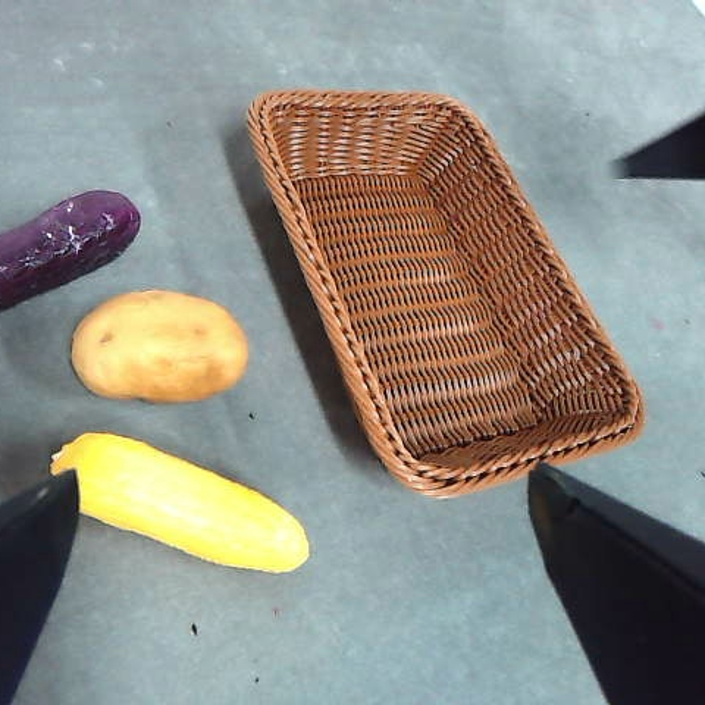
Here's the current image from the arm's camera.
Question: Would a line sliding down from the top of the photo reach the potato before the eggplant?
Answer: No.

Question: If I slice the image with a vertical cut through the gripper, which piece, right or left, would contain the potato?
Answer: Left.

